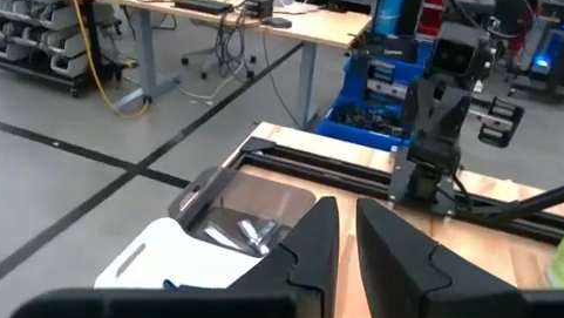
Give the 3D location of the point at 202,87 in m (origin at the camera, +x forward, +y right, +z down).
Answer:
(3.148, -0.644, -0.585)

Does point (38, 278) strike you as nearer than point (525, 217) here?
No

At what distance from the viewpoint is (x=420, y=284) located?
0.06 m

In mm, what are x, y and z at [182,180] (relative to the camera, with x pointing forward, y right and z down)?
(2131, -540, 114)

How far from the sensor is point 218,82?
3259 millimetres

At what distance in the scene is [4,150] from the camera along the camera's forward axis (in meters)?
2.26

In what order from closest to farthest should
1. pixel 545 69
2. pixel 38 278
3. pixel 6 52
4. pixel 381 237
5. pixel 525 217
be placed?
pixel 381 237
pixel 525 217
pixel 38 278
pixel 6 52
pixel 545 69

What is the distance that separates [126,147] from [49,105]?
82.2 centimetres

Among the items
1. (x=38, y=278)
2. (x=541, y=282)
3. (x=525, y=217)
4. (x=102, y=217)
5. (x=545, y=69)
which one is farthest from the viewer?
(x=545, y=69)

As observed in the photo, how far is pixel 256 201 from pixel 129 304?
671 mm

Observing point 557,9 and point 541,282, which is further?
point 557,9

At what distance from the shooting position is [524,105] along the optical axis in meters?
3.41

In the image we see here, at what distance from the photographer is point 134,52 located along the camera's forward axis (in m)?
3.48

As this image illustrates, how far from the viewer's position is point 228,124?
268.7cm

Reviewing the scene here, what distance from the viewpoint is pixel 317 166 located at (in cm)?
80.6

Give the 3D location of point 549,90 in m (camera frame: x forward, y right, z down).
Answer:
(3.458, 2.604, -0.663)

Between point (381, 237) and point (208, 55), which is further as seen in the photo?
point (208, 55)

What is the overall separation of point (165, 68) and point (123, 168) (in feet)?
4.94

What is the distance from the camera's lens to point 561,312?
0.03 m

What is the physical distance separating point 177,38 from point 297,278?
440.6 centimetres

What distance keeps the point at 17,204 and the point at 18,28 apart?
154.9 centimetres

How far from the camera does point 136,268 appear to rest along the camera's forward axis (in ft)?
1.69

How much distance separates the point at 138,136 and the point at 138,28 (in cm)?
76.8
